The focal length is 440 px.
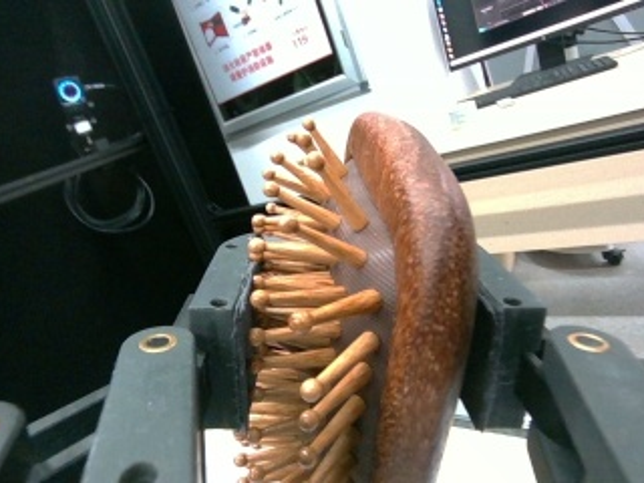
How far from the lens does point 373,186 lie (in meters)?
0.09

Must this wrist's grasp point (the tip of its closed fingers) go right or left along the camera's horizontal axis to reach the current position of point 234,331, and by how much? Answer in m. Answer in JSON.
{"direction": "left", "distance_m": 0.021}

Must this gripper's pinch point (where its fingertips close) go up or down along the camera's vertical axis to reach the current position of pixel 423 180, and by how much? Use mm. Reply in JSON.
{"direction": "up", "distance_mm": 17}

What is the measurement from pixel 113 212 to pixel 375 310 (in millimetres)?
1453

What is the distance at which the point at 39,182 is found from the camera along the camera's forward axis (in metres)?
1.14

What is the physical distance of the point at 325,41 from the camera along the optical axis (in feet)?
4.11

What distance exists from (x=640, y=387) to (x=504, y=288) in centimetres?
2.7

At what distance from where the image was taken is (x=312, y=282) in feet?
0.31

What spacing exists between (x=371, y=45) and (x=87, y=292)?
110.5cm

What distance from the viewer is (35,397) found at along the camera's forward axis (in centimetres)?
115.8

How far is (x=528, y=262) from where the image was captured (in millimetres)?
1841

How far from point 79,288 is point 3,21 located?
2.462 ft

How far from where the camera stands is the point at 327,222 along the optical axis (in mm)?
100

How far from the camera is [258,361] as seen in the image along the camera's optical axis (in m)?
0.09

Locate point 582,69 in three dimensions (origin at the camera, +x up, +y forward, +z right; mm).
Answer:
(491, 1263, 742)

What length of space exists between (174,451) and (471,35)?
163.8cm

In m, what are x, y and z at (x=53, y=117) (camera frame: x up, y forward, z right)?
(0.356, 1.224, -0.773)

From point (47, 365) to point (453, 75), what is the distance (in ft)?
5.30

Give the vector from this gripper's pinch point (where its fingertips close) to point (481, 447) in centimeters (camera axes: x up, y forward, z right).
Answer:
(-19.4, 31.5, 15.0)

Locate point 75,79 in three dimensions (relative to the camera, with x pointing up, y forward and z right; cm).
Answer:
(47.2, 124.1, -71.8)

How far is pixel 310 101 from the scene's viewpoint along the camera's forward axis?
4.521 ft

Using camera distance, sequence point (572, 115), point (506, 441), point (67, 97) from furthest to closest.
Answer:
point (67, 97)
point (572, 115)
point (506, 441)

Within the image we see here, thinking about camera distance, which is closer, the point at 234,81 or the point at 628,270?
the point at 234,81

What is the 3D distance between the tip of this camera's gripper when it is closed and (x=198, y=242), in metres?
1.45

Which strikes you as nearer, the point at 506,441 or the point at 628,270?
the point at 506,441

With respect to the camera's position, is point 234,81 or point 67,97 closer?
point 67,97

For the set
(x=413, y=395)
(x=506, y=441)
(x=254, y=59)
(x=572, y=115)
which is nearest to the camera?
(x=413, y=395)
